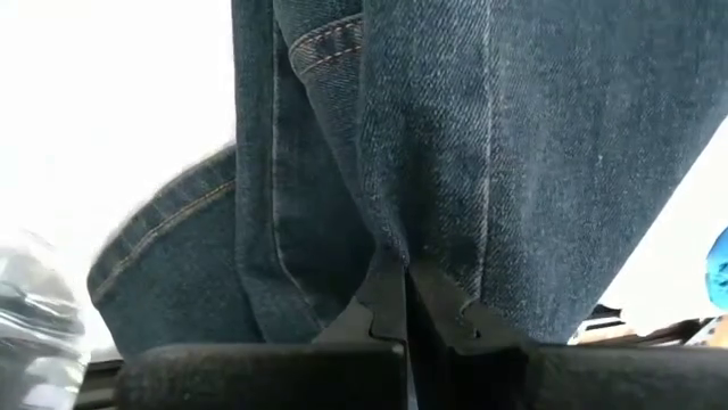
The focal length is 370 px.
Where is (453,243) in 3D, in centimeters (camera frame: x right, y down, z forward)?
(2.6, 1.1, 10.9)

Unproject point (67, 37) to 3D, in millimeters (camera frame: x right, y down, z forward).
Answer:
(-96, -55, 119)

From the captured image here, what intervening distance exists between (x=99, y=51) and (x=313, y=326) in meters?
0.121

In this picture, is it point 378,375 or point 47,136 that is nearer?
point 378,375

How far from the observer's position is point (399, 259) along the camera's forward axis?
0.099 m

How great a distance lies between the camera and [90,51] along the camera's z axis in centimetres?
12.2

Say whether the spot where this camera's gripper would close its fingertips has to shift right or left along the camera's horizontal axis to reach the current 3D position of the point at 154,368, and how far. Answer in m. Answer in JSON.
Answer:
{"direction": "left", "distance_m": 0.031}

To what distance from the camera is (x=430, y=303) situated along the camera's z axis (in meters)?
0.074

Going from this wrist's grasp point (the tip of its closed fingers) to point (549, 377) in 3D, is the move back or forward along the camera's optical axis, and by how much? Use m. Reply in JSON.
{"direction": "back", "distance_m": 0.074}

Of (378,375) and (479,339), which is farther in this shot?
(479,339)

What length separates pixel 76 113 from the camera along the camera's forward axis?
0.418 feet

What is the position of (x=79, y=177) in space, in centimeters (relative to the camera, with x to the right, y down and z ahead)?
(-10.7, -1.1, 13.7)

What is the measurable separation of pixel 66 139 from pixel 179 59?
4.9cm

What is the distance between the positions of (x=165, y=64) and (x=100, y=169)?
0.047 m

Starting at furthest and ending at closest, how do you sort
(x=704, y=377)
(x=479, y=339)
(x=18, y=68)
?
(x=18, y=68), (x=479, y=339), (x=704, y=377)

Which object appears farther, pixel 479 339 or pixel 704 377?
pixel 479 339

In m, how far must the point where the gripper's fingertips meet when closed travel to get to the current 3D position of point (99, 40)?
0.124

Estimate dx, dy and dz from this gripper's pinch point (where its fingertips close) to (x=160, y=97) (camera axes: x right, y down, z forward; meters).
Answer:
(-0.086, -0.059, 0.026)

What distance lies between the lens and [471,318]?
6.7cm

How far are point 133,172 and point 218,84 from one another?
4.8 cm

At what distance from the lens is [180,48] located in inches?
5.18

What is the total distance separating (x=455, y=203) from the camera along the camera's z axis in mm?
108

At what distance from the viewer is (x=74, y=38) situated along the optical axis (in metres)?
0.119

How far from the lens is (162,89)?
0.442 ft

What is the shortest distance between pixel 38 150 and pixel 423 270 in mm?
139

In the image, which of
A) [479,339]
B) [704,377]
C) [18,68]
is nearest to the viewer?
[704,377]

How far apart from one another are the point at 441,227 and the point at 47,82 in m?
0.137
